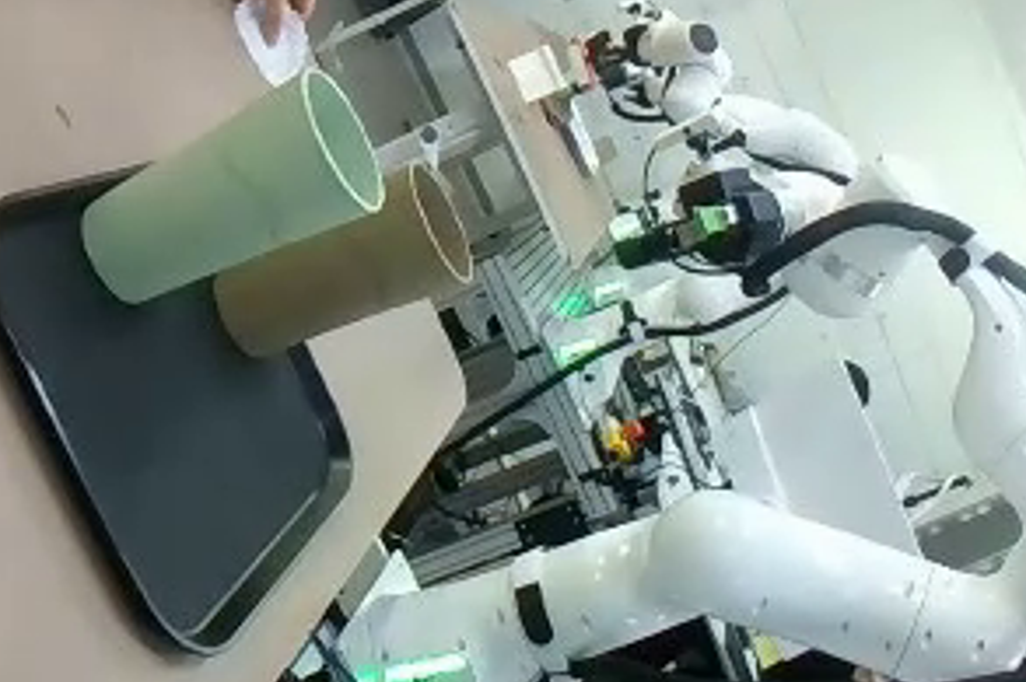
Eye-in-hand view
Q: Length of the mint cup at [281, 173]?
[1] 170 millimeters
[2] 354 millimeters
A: [1] 170 millimeters
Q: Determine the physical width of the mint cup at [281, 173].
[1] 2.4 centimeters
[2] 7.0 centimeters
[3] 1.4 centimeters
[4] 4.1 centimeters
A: [2] 7.0 centimeters
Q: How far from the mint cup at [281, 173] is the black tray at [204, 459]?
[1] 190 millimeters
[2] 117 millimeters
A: [1] 190 millimeters
